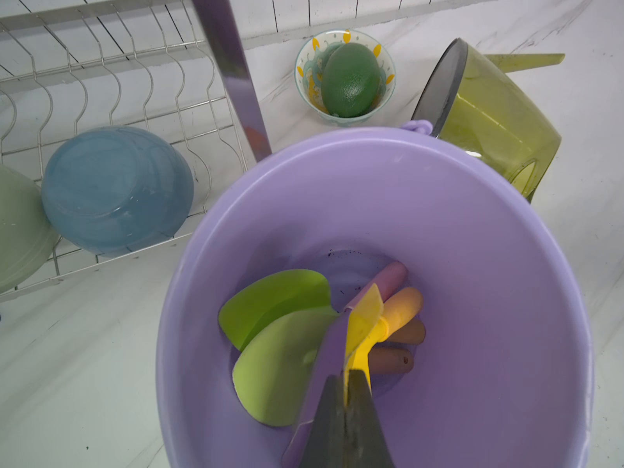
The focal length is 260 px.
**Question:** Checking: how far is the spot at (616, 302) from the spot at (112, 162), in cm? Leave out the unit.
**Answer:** 56.0

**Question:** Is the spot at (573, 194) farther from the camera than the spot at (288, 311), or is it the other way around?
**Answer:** spot at (573, 194)

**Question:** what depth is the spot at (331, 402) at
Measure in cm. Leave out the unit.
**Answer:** 7.5

